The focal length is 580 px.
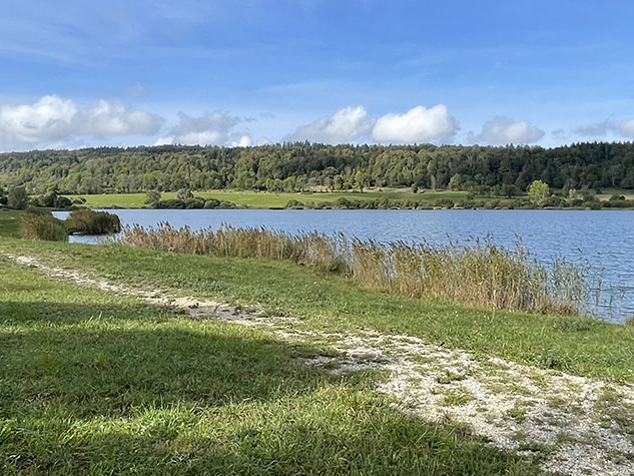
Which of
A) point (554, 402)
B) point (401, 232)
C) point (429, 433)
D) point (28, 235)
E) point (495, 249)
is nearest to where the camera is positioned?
point (429, 433)

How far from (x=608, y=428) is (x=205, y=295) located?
30.5 ft

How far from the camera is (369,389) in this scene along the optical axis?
583 cm

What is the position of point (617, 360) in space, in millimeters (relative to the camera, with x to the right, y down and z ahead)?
(3892, 1585, 7271)

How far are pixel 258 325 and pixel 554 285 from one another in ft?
25.2

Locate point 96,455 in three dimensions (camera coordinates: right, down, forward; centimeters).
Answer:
(-147, 146, 399)

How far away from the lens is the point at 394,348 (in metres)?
7.95

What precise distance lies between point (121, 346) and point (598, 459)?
525 cm

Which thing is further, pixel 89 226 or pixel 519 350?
pixel 89 226

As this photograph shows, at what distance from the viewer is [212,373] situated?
610 centimetres

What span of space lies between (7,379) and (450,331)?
6.02 metres

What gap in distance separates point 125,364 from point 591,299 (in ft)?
39.5

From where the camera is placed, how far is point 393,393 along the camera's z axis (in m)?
5.78

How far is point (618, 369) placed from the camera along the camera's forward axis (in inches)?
270

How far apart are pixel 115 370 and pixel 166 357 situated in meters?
0.70

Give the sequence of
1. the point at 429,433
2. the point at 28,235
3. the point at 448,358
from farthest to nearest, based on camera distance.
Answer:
1. the point at 28,235
2. the point at 448,358
3. the point at 429,433

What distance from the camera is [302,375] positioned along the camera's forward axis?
6.27 metres

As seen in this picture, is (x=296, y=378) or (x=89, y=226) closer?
(x=296, y=378)

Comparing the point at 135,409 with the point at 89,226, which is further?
the point at 89,226

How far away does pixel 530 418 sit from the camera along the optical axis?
5077 mm

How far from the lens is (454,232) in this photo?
3776 centimetres

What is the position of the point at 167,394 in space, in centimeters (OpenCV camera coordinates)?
(-134, 142, 535)

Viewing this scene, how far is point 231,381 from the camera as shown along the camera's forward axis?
5874 mm
